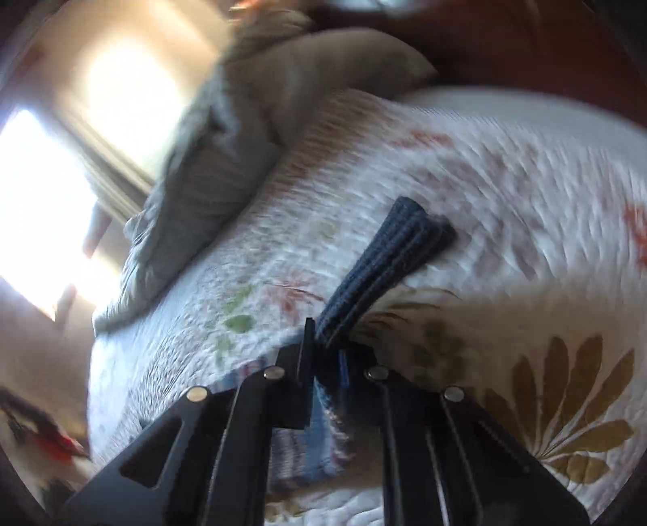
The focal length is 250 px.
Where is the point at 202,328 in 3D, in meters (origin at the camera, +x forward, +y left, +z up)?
(0.368, 0.204, -0.104)

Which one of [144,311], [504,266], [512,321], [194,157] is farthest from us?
[144,311]

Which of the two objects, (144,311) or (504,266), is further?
(144,311)

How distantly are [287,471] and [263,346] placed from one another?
0.145 metres

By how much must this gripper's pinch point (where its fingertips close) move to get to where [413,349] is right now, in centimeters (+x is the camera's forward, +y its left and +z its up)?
(4.4, -6.7, -2.8)

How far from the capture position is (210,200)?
48.6 centimetres

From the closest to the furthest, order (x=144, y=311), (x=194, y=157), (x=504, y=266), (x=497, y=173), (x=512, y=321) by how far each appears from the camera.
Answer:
(x=512, y=321)
(x=504, y=266)
(x=497, y=173)
(x=194, y=157)
(x=144, y=311)

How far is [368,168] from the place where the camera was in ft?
1.066

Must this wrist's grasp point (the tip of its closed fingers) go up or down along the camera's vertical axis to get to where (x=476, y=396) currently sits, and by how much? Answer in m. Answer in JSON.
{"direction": "down", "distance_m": 0.052}

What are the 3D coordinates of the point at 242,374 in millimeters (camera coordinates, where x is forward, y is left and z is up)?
(252, 93, -124)

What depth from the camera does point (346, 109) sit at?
0.386 metres

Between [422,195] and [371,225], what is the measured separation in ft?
0.223

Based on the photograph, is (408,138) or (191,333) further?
(191,333)

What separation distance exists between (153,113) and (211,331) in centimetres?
172.2

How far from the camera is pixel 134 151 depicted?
1.159 meters

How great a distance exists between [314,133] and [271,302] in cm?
31.4

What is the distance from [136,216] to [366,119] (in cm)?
96.5

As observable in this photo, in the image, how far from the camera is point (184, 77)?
116.6cm

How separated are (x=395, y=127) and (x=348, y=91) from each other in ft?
0.445

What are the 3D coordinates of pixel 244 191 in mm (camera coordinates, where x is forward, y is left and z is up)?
(477, 165, 153)

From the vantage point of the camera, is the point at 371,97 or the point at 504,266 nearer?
the point at 504,266

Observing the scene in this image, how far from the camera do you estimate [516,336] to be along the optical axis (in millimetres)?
132

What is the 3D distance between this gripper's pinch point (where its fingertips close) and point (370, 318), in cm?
8.5

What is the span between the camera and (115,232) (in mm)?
1341

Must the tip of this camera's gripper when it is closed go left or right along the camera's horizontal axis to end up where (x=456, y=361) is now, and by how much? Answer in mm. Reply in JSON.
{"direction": "right", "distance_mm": 93}

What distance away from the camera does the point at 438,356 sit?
16.1cm

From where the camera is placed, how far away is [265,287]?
0.320m
